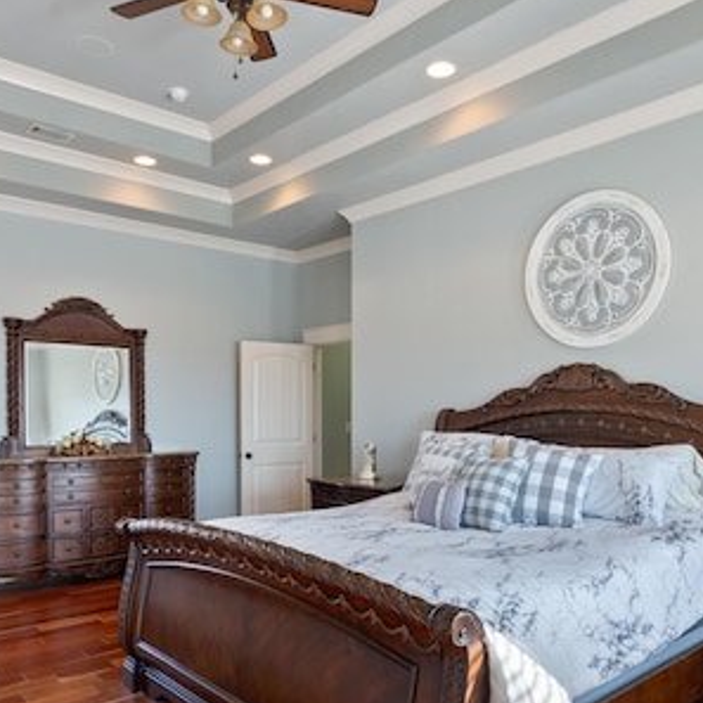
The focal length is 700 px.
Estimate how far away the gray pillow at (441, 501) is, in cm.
322.9
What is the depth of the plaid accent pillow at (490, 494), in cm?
318.6
